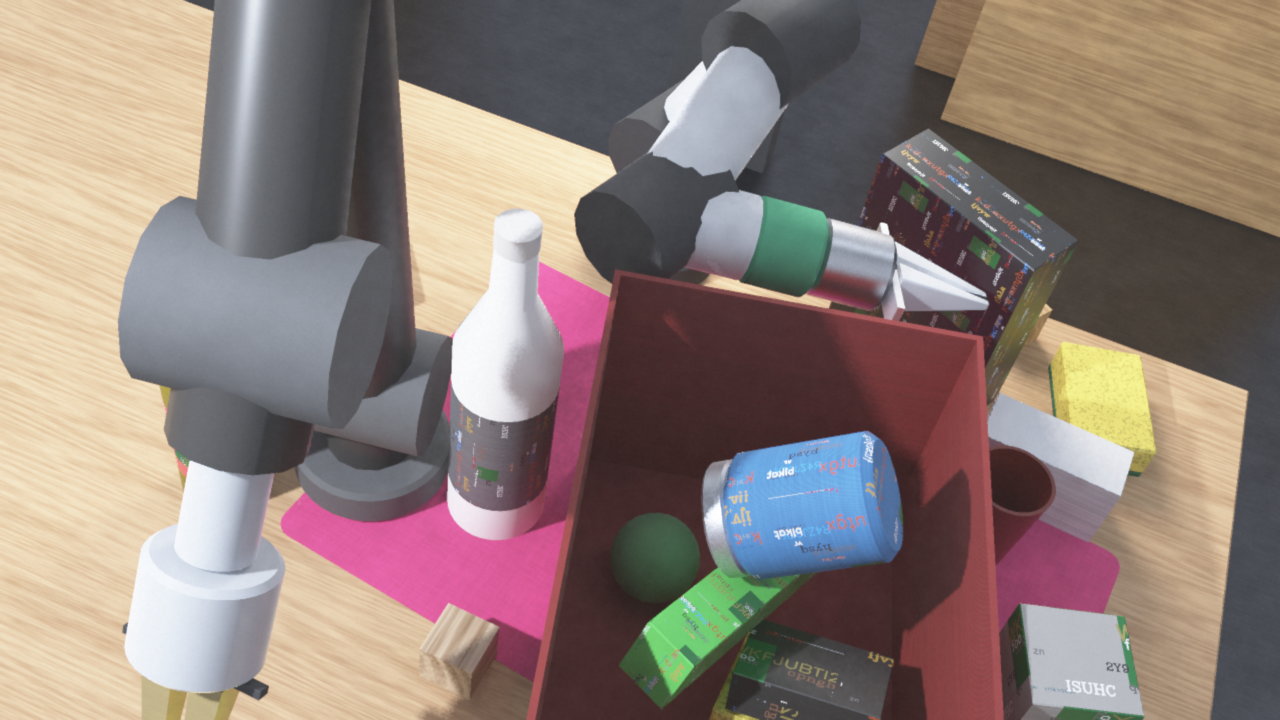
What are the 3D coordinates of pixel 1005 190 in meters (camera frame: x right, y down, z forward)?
(0.291, -0.135, 1.073)

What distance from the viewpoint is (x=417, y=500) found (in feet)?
3.396

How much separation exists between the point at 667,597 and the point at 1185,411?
1.781ft

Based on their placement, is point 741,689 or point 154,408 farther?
point 154,408

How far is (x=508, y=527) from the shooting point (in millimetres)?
1028

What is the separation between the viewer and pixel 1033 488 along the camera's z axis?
1.048 metres

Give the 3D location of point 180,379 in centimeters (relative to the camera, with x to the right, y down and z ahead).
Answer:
(-21.5, 0.9, 63.2)

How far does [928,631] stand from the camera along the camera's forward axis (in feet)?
3.027

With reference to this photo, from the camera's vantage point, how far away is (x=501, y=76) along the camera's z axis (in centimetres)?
270.7

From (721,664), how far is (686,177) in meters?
0.356

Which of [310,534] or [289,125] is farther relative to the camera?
[310,534]

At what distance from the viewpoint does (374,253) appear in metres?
0.638

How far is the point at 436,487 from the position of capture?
1.050 meters

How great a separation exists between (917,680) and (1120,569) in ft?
0.875

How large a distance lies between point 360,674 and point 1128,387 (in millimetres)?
693

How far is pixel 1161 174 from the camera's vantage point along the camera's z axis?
2692mm

